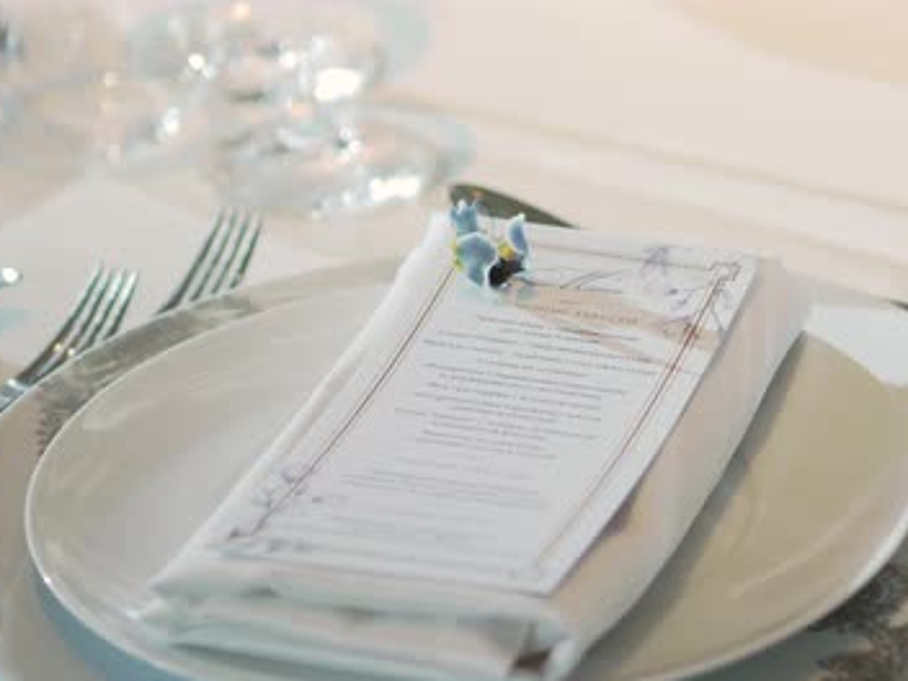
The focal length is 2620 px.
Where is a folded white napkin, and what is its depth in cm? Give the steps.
Location: (481, 610)
Endpoints: (171, 641), (800, 326)
Apparent size = √((800 − 171)² + (641 − 326)²) = 703 px
Real size ≈ 15.8 cm
Distance from the camera = focal length × real size / apparent size = 2620 × 15.8 / 703 = 58.9 cm
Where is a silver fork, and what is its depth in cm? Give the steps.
Location: (217, 259)
Endpoints: (168, 310), (254, 212)
Apparent size = √((254 − 168)² + (310 − 212)²) = 130 px
Real size ≈ 4.3 cm
Distance from the camera = focal length × real size / apparent size = 2620 × 4.3 / 130 = 86.7 cm
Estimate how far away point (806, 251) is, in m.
0.851
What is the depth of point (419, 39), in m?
1.052
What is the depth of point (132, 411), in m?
0.695
